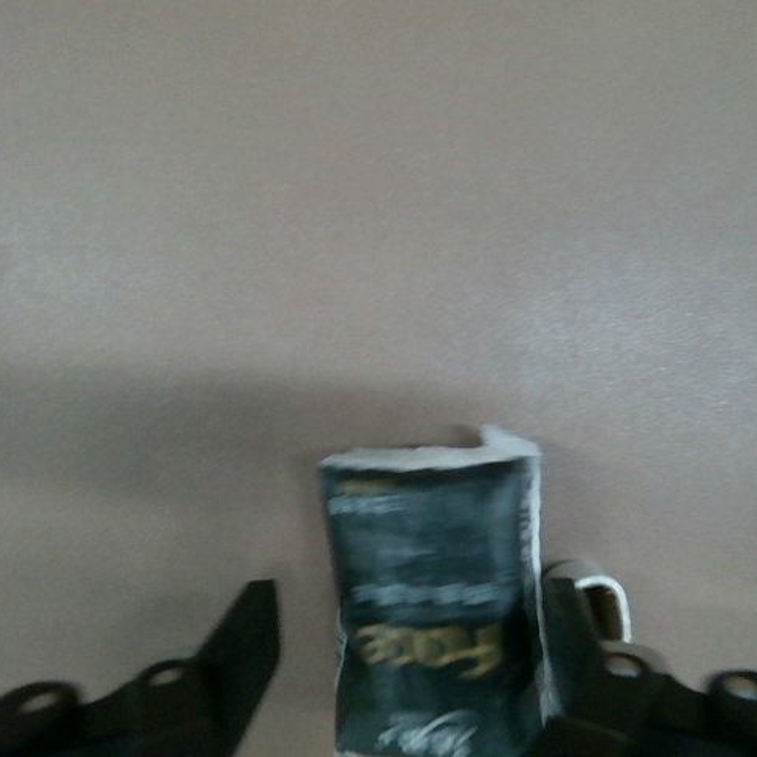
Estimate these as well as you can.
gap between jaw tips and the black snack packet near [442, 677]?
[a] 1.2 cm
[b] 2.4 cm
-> b
